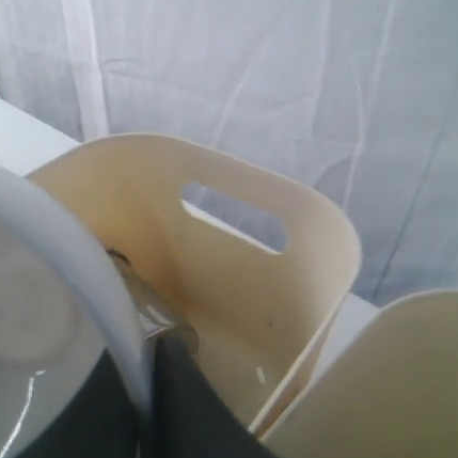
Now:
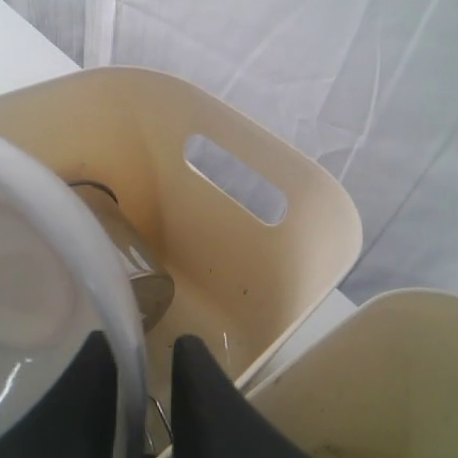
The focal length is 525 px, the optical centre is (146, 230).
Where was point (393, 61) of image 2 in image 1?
[366, 68]
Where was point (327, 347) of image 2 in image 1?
[347, 367]
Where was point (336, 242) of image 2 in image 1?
[339, 259]
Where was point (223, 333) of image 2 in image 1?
[257, 368]
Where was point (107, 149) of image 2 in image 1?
[110, 214]
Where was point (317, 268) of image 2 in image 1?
[329, 287]
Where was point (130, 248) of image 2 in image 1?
[148, 306]
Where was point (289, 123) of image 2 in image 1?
[285, 147]
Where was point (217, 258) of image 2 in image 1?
[238, 295]
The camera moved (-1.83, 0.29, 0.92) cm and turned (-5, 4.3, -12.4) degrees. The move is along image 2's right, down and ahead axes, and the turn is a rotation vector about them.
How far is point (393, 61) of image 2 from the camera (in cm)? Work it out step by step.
Match in image 1: (366, 68)
Lens distortion: small
With the camera's turn undone = (366, 68) rotated by (5, -4.3, 12.4) degrees = (360, 70)
Disparity in x = 360 - 393 = -33 px
Pixels from centre = 360 - 146 = 214 px
Depth = (focal length * move right - pixels from centre * move ahead) / disparity = (525 * (-1.83) - 214 * 0.92) / (-33) = (-960.75 - 196.88) / (-33) = -1157.63 / (-33) = 35.1 cm
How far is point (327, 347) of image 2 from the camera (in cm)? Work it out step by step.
Match in image 1: (347, 367)
Lens distortion: small
With the camera's turn undone = (347, 367) rotated by (5, -4.3, 12.4) degrees = (272, 351)
Disparity in x = 272 - 327 = -55 px
Pixels from centre = 272 - 146 = 126 px
Depth = (focal length * move right - pixels from centre * move ahead) / disparity = (525 * (-1.83) - 126 * 0.92) / (-55) = (-960.75 - 115.92) / (-55) = -1076.67 / (-55) = 19.6 cm
